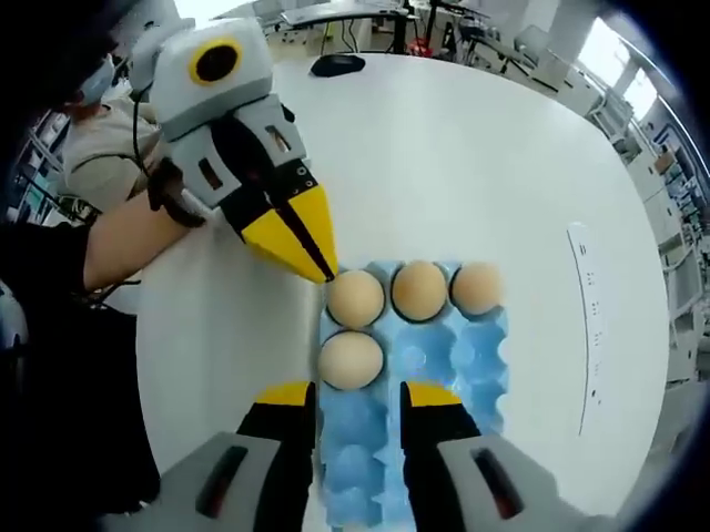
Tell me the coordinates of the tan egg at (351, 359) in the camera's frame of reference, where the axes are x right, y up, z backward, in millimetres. -5, -53, -138
